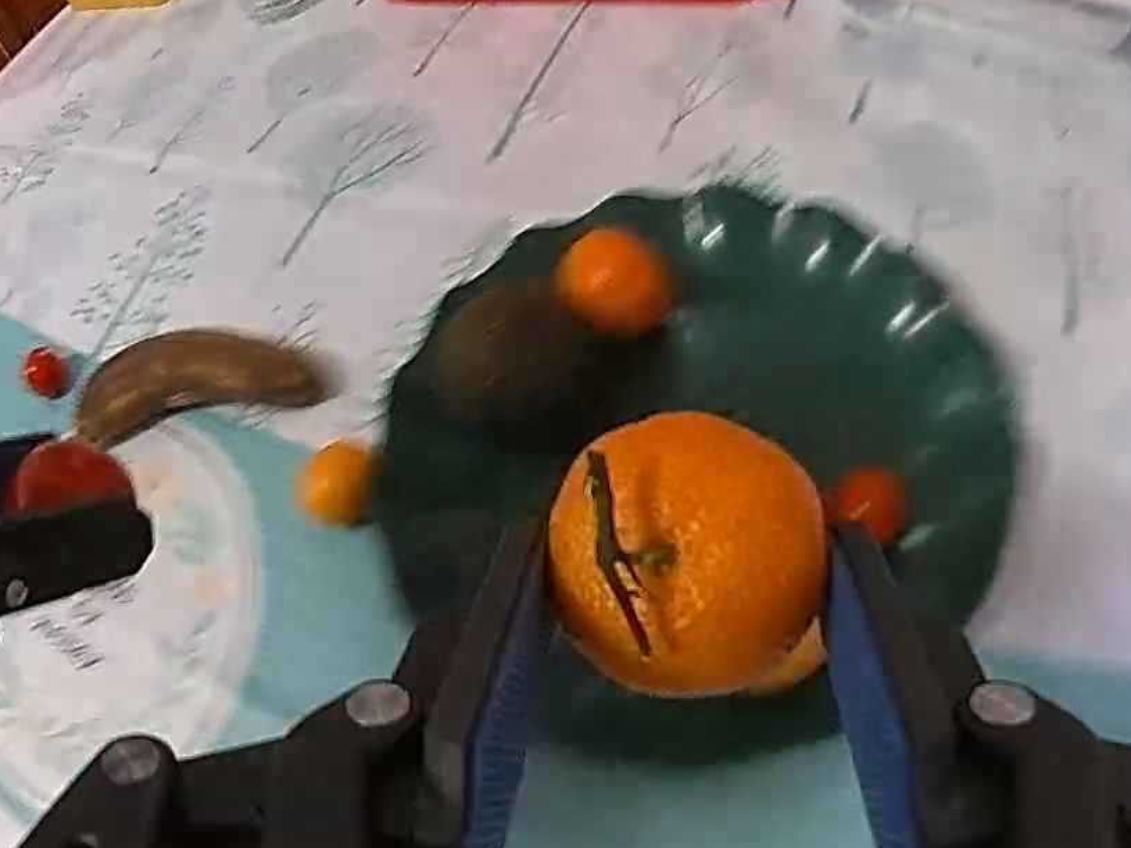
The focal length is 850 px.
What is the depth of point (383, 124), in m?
0.466
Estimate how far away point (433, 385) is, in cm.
30.1
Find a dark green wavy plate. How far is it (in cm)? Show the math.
Location: (809, 333)
Edges: (389, 403), (1013, 403)
Apparent span = 1013 − 389 = 624 px
True span ≈ 24.0 cm
Depth = focal length × true span / apparent span = 850 × 24.0 / 624 = 32.7 cm
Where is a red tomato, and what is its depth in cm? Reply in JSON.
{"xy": [61, 471], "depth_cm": 14.8}
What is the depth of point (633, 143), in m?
0.433
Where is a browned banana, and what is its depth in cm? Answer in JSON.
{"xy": [178, 371], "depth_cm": 33.8}
